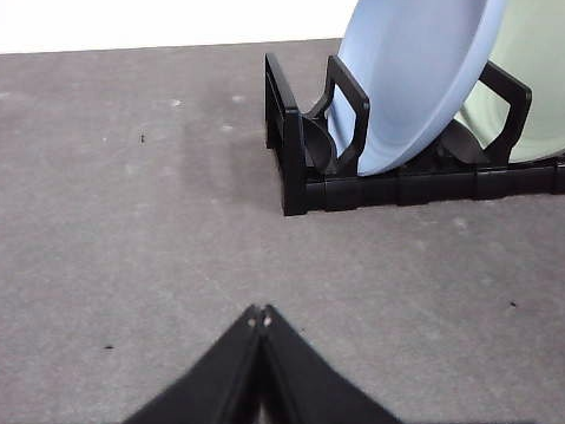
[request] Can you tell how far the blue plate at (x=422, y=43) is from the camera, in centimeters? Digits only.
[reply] 38.7
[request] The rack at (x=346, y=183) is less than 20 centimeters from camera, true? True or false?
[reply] False.
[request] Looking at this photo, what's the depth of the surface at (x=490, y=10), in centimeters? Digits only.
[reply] 29.1
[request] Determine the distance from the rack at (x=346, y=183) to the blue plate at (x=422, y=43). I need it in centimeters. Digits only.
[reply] 11.6
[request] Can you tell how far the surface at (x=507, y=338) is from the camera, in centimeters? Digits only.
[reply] 27.8
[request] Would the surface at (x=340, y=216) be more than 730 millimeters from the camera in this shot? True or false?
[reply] False.
